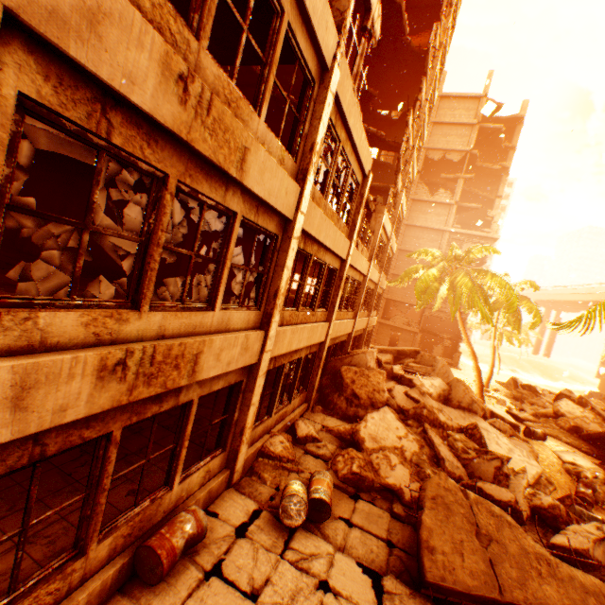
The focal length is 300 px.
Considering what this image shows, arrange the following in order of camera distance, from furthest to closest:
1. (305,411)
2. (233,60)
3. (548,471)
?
(548,471) → (305,411) → (233,60)

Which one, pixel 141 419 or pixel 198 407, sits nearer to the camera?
pixel 141 419

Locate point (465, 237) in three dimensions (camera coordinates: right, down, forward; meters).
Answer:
(18.85, -7.49, 34.97)

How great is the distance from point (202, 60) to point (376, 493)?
9024mm

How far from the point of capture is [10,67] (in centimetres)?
201

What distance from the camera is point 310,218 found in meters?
6.97

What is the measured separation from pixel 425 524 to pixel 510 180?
90.3m

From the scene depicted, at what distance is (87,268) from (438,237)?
35.7 metres

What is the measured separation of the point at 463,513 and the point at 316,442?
4.10 meters

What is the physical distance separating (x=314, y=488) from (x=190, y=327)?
14.8ft

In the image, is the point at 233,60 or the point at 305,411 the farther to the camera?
the point at 305,411

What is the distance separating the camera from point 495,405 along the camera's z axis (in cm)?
1933

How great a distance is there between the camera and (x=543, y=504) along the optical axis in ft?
23.6

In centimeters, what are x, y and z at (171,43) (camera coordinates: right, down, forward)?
(-129, -256, 299)

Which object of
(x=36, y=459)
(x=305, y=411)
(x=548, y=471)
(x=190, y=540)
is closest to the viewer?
(x=36, y=459)

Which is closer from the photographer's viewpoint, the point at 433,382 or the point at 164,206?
the point at 164,206

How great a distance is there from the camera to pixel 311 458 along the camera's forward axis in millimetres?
8383

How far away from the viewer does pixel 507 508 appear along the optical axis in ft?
22.0

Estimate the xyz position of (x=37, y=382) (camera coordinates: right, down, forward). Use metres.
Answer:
(-2.22, 0.67, 2.53)

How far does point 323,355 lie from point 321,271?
3464mm

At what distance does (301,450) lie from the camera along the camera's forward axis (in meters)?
8.55

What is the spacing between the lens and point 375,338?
38188 millimetres

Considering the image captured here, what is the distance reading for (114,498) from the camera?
5.01 metres
